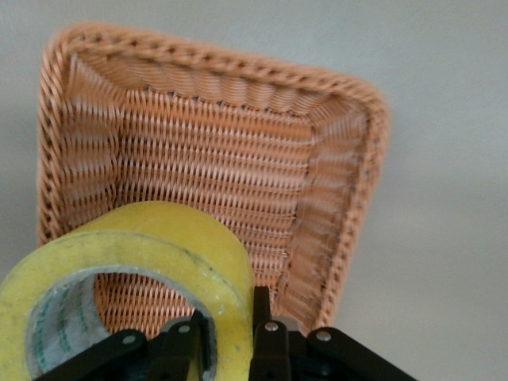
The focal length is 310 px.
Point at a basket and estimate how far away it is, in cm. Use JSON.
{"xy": [268, 144], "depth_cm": 27.7}
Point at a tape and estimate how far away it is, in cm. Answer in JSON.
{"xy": [168, 242], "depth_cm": 11.3}
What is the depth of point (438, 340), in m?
0.36
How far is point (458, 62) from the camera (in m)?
0.28
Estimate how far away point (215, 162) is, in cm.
27.8
